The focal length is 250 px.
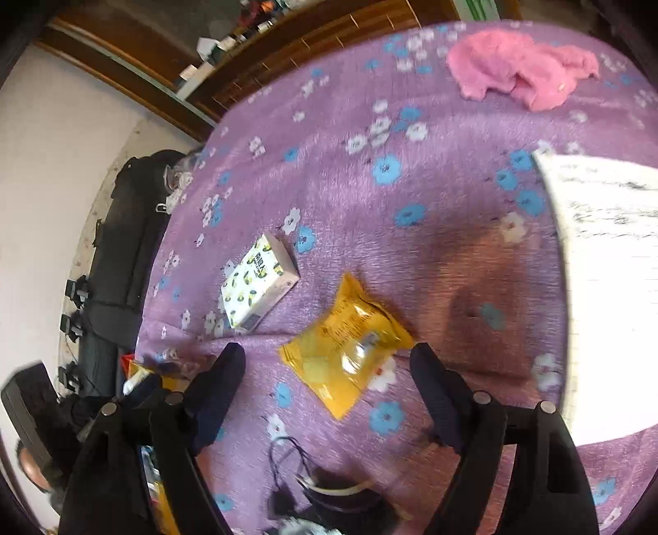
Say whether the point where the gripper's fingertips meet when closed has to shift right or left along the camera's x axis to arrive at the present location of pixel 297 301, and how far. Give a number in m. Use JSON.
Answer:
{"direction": "left", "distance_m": 0.024}

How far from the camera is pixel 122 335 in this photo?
87.3 cm

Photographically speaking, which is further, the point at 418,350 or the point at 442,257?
the point at 442,257

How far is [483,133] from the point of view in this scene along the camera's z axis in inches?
5.90

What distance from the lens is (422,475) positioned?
0.359ft

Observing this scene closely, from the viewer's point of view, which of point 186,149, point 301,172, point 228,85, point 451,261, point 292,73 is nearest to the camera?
point 451,261

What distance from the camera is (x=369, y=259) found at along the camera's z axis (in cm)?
17.8

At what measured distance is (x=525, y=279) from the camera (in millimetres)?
115

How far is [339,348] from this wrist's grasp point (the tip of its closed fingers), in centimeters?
1.2

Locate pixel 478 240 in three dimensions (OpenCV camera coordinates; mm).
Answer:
(94, -23, 137)

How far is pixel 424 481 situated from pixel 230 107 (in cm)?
142.4

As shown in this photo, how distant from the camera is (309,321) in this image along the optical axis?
185mm

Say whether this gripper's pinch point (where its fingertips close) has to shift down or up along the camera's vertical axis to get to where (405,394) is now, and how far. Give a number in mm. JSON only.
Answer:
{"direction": "down", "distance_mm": 34}

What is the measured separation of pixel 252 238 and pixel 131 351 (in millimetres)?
1117

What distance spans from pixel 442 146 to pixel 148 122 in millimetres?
1830

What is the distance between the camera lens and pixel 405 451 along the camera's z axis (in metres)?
0.121

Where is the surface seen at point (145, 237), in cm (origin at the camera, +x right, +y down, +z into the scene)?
(-90.0, -19.4, 100.2)

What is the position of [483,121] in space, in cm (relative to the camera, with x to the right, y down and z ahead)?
(12.9, -13.0, 15.1)

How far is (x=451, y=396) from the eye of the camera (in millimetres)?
72

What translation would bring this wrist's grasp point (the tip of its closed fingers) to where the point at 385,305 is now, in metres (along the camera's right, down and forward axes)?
(0.036, -0.018, 0.031)

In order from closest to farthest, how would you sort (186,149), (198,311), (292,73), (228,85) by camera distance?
(198,311)
(292,73)
(228,85)
(186,149)

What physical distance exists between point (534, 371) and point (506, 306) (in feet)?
0.140

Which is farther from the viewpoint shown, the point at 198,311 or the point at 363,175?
the point at 198,311

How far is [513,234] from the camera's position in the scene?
0.406ft

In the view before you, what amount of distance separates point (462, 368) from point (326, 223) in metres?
0.149

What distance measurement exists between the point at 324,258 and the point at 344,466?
0.513ft

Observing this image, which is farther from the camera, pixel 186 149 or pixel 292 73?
pixel 186 149
